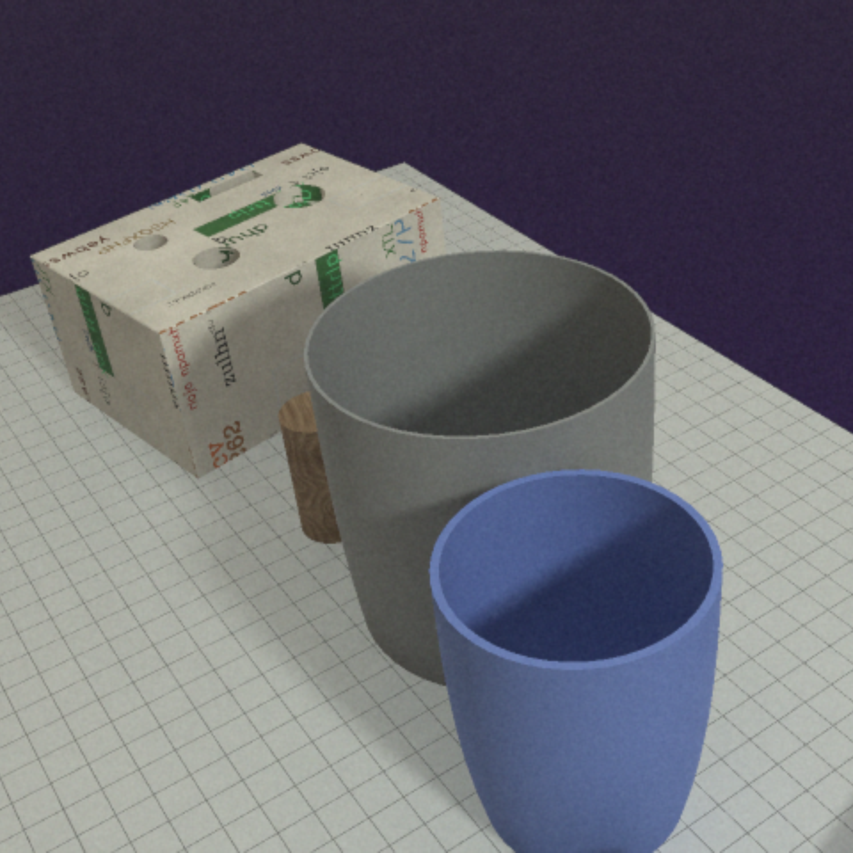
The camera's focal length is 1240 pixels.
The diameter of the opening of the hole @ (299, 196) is 2.3cm.
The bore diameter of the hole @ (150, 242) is 1.4cm.
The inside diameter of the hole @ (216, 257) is 1.9cm.
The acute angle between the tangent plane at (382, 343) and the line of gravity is 0 degrees.
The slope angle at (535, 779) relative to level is 86 degrees.
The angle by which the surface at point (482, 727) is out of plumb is 2 degrees.
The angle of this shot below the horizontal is 36 degrees.
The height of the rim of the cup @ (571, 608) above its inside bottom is 8.7cm.
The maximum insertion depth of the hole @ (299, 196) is 0.8cm.
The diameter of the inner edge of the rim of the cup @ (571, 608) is 6.9cm.
